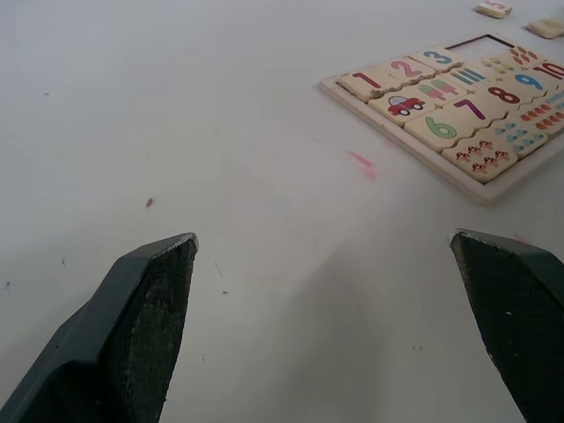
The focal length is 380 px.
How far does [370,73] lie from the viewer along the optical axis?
25.3 centimetres

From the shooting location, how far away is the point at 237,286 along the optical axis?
14.0 centimetres

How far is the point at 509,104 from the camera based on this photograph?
0.242 metres

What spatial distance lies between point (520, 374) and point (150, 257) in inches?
3.01

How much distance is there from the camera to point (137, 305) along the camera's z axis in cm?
6.6

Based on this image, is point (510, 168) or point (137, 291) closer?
point (137, 291)

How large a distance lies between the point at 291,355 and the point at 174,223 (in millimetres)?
71

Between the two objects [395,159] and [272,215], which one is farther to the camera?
[395,159]

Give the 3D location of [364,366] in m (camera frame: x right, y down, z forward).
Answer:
(0.027, 0.051, 0.124)

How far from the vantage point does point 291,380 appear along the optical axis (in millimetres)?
119

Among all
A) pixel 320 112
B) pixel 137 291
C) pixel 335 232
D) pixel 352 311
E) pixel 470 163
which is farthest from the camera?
pixel 320 112

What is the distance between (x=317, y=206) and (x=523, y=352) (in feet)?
0.353

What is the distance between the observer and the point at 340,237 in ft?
0.526

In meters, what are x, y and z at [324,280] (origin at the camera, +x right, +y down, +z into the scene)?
(0.016, 0.026, 0.145)

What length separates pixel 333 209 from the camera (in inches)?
6.72

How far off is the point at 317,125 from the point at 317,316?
0.382 ft

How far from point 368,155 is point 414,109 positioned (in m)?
0.056

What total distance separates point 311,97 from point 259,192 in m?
0.089

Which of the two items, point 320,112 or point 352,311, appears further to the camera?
point 320,112

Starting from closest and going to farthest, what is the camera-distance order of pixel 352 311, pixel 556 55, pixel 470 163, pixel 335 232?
1. pixel 352 311
2. pixel 335 232
3. pixel 470 163
4. pixel 556 55

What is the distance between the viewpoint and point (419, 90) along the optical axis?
0.244 metres

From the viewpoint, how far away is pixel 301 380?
12.0cm

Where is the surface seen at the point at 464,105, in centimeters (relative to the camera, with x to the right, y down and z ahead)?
(11.7, -6.8, 23.7)
